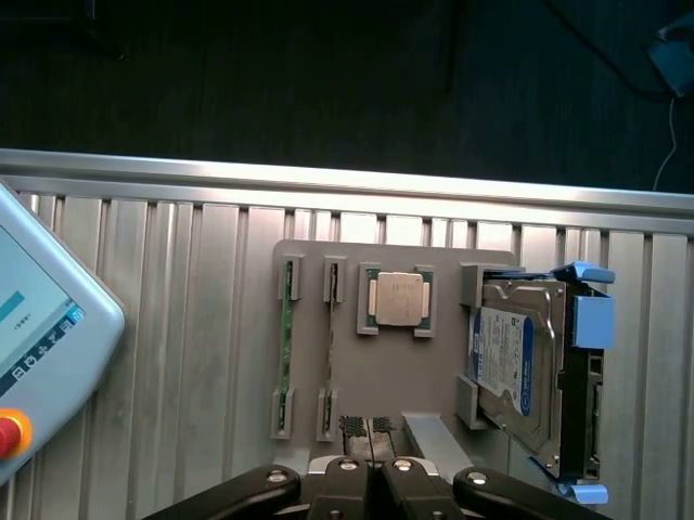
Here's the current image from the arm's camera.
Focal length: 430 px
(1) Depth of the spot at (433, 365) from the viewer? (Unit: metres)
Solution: 0.362
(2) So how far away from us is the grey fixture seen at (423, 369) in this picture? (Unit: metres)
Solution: 0.361
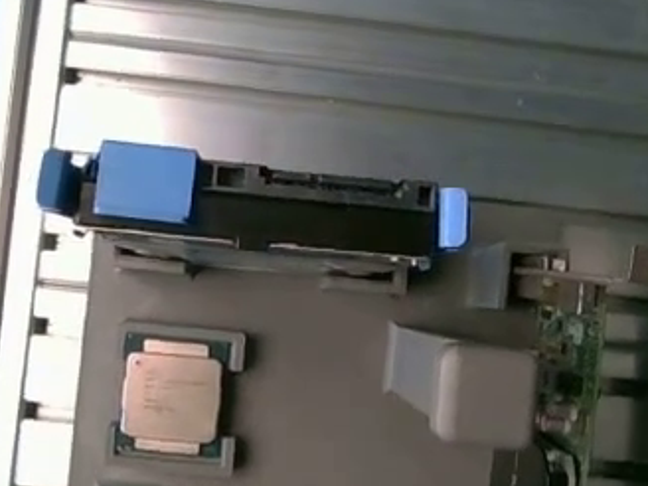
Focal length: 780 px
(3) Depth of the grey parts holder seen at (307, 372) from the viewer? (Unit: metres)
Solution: 0.360
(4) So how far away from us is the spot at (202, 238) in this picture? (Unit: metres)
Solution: 0.213
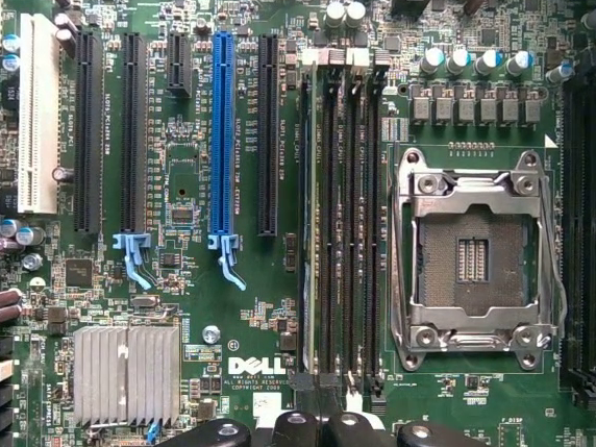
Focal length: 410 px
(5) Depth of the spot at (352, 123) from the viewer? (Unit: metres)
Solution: 0.192
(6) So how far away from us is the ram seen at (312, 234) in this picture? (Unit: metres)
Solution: 0.187
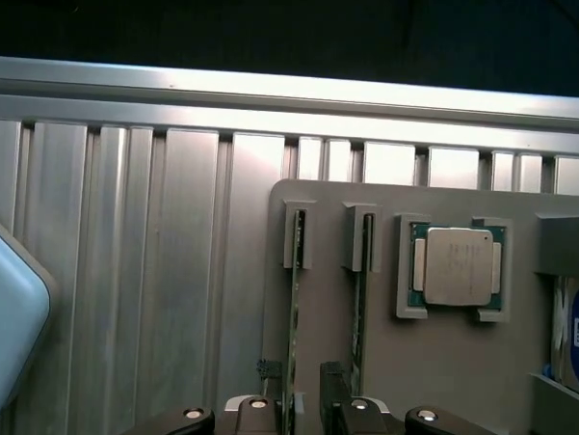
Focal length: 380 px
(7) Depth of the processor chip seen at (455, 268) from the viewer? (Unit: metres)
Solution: 0.209
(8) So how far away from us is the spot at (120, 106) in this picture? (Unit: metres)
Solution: 0.227
